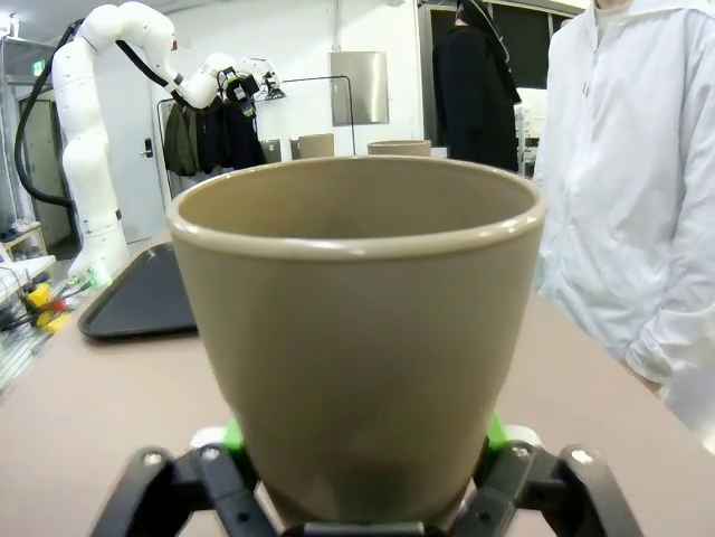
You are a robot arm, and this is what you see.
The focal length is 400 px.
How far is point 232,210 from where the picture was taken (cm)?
10.3 centimetres.
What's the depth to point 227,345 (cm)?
7.0 centimetres.
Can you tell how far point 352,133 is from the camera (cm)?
395.8 centimetres.
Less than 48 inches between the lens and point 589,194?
Yes.
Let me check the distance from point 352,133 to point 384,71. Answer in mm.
783 millimetres.
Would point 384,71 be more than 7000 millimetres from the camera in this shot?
No.
